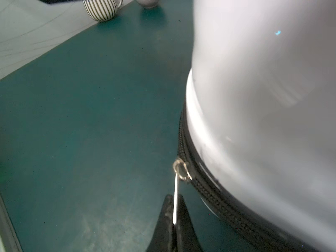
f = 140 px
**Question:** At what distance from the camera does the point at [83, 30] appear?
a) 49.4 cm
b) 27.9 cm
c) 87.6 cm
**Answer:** a) 49.4 cm

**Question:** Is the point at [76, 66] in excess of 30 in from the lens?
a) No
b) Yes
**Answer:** a) No

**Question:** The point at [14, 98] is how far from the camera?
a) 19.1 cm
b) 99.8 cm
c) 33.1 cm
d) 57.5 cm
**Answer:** c) 33.1 cm

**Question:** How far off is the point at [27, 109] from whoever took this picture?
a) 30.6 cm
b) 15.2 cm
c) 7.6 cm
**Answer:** a) 30.6 cm

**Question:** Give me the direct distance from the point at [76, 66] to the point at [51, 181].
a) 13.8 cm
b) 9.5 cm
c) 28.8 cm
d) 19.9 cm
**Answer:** c) 28.8 cm

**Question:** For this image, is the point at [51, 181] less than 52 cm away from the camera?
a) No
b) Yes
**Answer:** b) Yes

